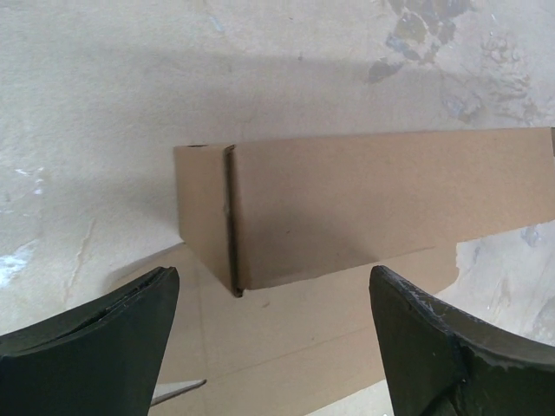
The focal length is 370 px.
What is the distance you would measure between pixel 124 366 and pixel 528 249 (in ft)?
1.295

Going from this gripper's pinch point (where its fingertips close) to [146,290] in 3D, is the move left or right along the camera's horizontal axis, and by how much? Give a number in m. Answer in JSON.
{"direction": "left", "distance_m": 0.038}

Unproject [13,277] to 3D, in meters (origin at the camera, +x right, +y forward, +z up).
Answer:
(-0.123, 0.177, -0.033)

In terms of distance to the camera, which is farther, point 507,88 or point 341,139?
point 507,88

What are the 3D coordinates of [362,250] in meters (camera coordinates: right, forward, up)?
(0.032, 0.141, -0.016)

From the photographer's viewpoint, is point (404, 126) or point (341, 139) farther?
point (404, 126)

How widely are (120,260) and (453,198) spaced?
16.6cm

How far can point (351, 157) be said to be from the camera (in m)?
0.138

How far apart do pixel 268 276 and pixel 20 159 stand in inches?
5.13

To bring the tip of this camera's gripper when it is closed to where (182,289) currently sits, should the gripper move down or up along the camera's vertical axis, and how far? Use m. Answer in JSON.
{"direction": "down", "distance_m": 0.020}

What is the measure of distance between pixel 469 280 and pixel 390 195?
0.770ft

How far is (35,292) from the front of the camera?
7.16 inches

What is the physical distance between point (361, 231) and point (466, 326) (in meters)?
0.060

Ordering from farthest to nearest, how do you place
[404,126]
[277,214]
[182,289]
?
[404,126] → [182,289] → [277,214]

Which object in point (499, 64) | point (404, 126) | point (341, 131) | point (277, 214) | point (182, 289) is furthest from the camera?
point (499, 64)

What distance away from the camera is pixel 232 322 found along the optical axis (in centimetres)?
23.0

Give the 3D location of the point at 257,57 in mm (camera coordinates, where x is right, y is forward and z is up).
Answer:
(-11, 213, 85)

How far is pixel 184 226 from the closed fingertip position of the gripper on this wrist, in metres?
0.068

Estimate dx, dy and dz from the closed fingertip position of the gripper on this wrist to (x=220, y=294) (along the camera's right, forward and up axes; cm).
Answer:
(-3.2, 7.6, -2.5)

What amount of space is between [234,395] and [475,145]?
0.667ft

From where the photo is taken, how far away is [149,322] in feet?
0.388

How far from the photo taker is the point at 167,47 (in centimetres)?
19.2

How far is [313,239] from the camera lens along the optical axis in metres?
0.132

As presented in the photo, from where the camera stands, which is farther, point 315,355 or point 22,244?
point 315,355

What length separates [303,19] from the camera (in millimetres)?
222

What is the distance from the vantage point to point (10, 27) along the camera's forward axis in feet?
0.536

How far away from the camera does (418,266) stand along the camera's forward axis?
0.967 feet
